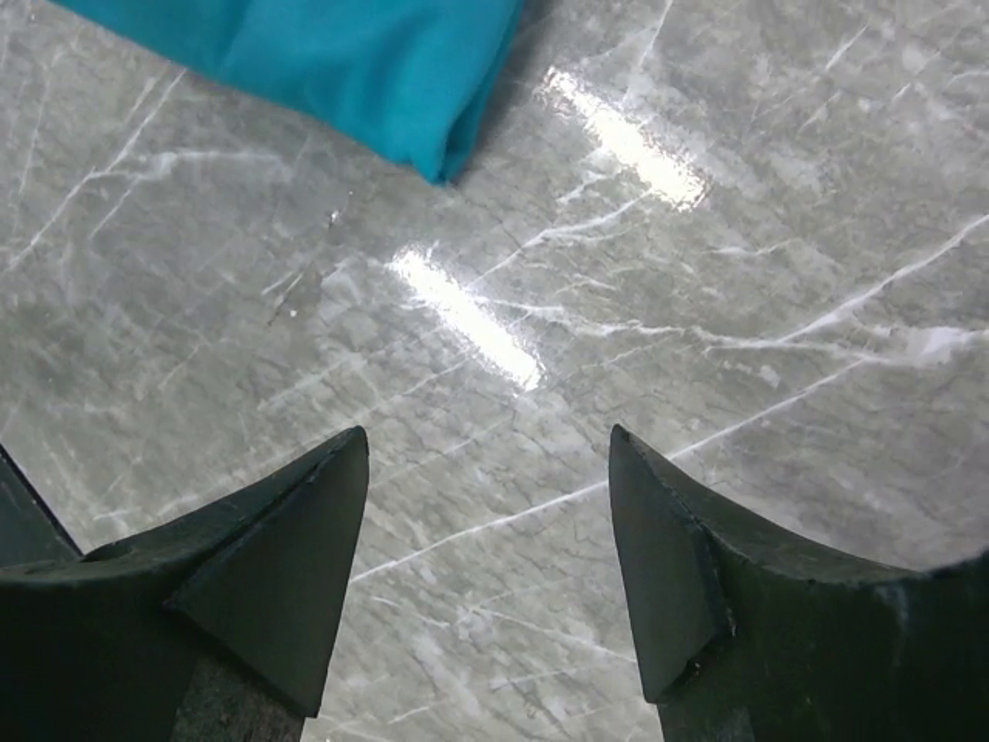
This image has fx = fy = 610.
Operator: Checking alignment with the teal cloth seen at (399, 73): does the arm go left or right? Answer in JSON.
Robot: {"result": "left"}
Operator: How far in the gripper's pointing direction does the teal cloth seen at (399, 73) lie beyond the fingertips in millimeters? Answer in JSON.
Robot: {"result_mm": 170}
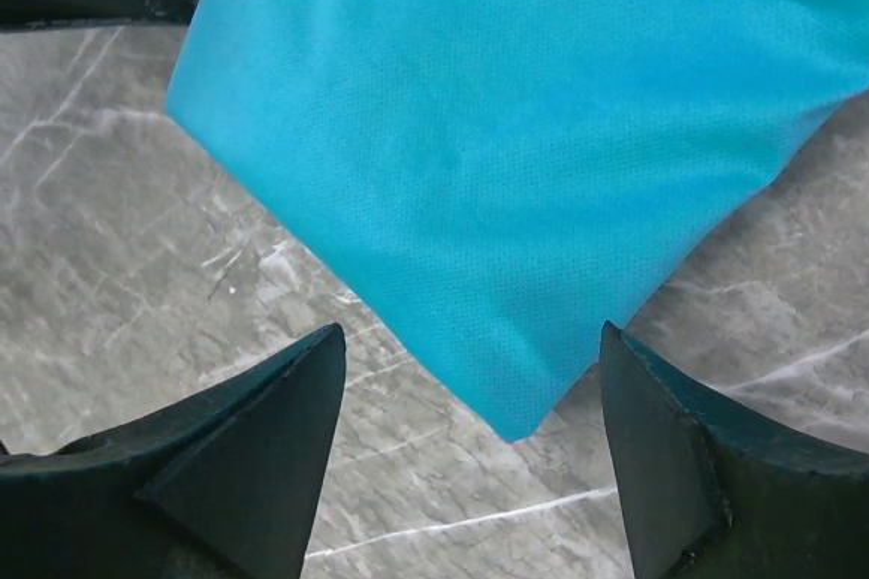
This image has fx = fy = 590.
Operator: How far in the gripper's pointing direction does the fabric seen at (500, 111) lie beyond the fingertips in millimeters? Answer in JSON.
Robot: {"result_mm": 73}
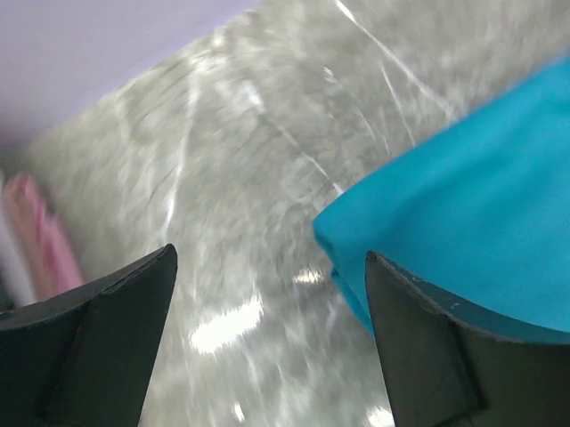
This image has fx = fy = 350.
Operator: How far in the gripper's pointing direction does the teal cloth seen at (468, 211) lie beyond the fingertips in millimeters? Answer in JSON.
Robot: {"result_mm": 60}
